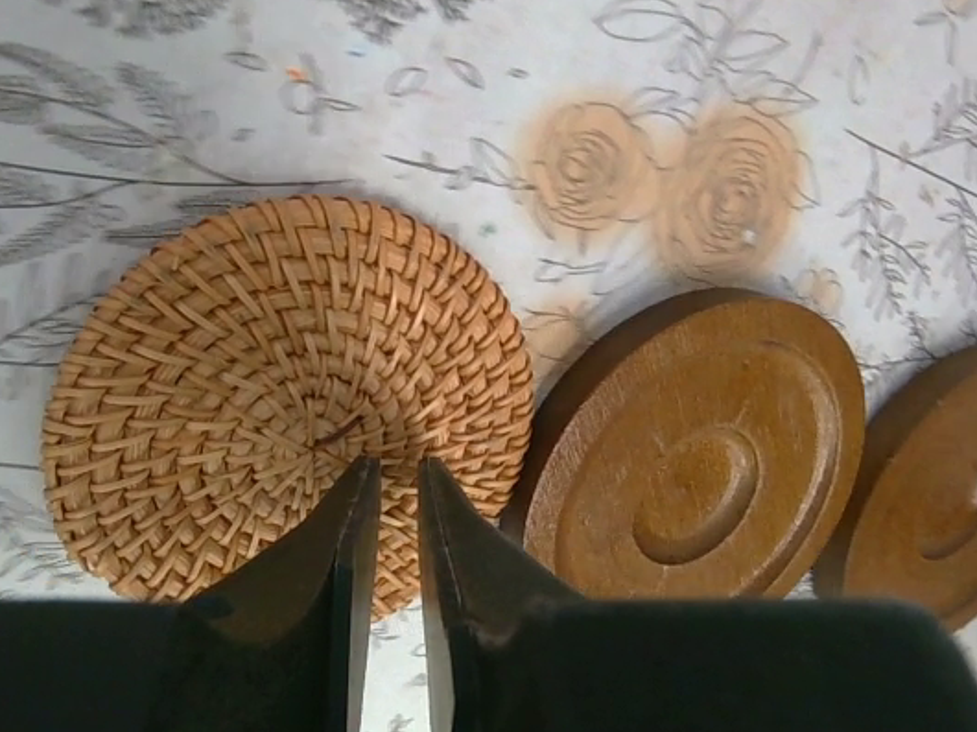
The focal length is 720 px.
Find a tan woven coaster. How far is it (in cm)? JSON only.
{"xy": [303, 334], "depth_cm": 13.3}
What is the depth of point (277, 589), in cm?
8.1
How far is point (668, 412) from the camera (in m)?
0.170
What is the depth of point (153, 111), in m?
0.118
